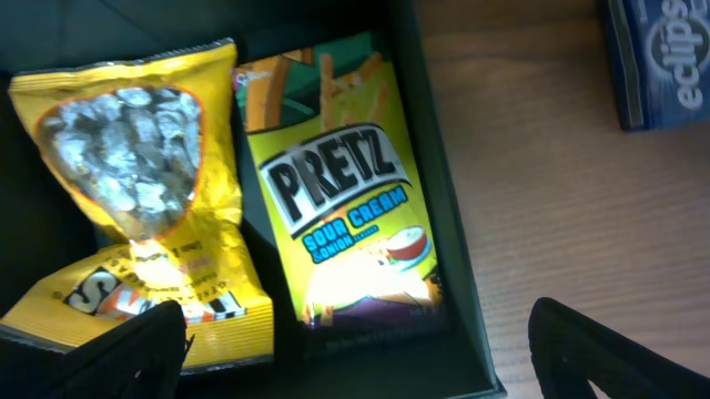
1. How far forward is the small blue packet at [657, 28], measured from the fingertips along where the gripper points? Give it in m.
0.116 m
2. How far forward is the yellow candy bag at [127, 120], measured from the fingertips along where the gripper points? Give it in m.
0.099 m
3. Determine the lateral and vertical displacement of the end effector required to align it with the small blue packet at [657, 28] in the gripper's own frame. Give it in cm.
right 14.4 cm, up 7.4 cm
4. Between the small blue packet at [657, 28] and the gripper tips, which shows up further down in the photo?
the gripper tips
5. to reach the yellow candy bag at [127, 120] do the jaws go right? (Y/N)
N
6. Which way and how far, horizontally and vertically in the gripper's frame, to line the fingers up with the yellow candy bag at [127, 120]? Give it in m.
left 0.109 m, up 0.034 m
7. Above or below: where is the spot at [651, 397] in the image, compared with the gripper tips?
below
